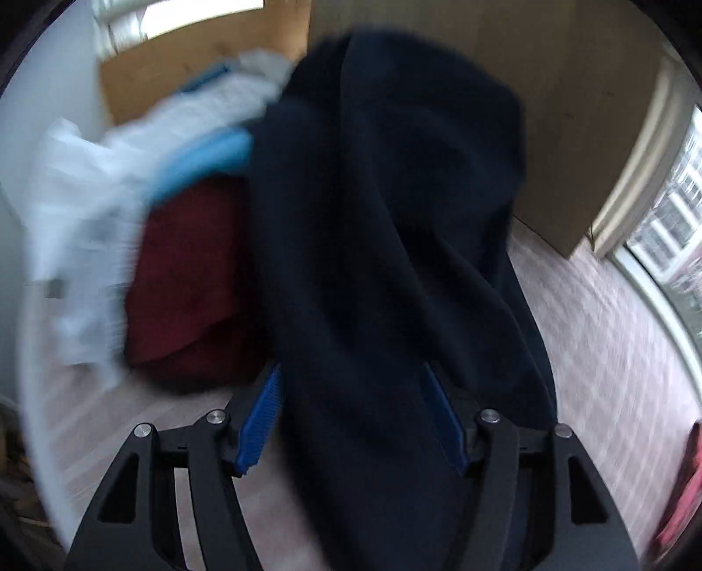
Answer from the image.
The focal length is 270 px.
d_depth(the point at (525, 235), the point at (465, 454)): 21.0 cm
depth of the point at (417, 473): 13.0 cm
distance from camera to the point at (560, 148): 21.3 cm
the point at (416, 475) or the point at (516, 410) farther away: the point at (516, 410)
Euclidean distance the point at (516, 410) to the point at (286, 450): 16.0 cm
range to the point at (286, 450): 14.6 cm
